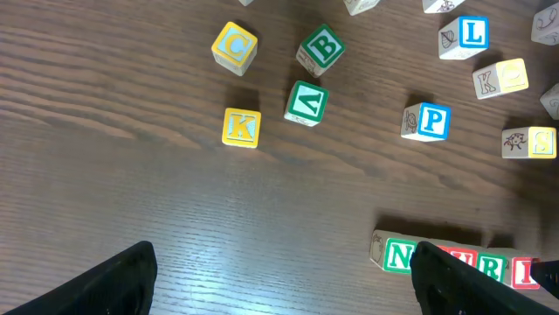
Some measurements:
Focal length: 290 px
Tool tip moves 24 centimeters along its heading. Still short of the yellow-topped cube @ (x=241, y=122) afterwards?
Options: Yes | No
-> No
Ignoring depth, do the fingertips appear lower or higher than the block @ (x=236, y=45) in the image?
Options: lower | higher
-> lower
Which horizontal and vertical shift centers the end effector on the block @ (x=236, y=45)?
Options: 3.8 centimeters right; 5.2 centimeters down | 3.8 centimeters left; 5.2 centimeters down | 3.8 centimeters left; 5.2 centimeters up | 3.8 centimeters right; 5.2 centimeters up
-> 3.8 centimeters left; 5.2 centimeters up
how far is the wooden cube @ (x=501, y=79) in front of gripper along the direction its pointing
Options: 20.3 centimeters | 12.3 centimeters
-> 20.3 centimeters
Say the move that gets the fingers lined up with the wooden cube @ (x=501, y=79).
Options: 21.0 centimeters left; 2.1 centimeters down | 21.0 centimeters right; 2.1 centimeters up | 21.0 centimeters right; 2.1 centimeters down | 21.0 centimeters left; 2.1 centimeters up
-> 21.0 centimeters right; 2.1 centimeters up
